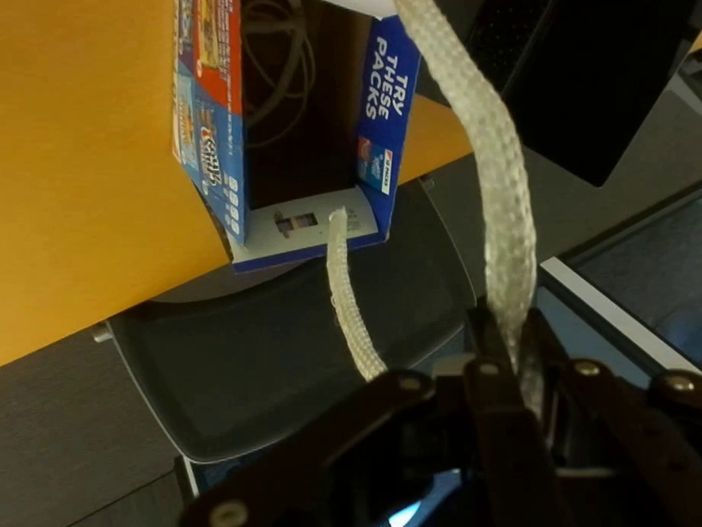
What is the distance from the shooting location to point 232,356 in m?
0.805

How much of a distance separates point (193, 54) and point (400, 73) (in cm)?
18.6

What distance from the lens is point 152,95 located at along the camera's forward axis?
0.643 metres

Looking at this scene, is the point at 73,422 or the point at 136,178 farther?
the point at 73,422

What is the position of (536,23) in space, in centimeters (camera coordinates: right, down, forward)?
(26.5, -34.4, 78.2)

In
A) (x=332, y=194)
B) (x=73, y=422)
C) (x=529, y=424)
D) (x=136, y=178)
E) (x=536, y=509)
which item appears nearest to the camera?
(x=536, y=509)

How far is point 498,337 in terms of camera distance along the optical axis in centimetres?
14.4

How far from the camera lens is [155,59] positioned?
626mm

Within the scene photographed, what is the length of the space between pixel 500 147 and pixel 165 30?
56.2 centimetres

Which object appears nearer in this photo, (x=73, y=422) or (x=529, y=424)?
(x=529, y=424)

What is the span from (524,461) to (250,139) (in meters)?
0.664

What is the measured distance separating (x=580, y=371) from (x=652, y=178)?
3071 mm

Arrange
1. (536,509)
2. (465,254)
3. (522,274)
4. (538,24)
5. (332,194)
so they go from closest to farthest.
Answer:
(536,509) < (522,274) < (332,194) < (538,24) < (465,254)

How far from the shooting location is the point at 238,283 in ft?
3.105

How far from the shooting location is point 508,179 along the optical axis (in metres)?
0.150

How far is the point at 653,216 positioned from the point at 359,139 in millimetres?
2851

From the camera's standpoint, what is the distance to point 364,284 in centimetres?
82.7

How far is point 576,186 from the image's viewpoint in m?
2.532

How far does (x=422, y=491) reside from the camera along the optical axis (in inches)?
4.80

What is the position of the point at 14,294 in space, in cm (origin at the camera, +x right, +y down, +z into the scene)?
(-39.4, 3.7, 70.3)

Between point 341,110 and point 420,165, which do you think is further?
point 420,165

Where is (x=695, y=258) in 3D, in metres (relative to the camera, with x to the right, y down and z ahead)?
(2.205, -0.035, 3.390)

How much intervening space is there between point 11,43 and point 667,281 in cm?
369.5
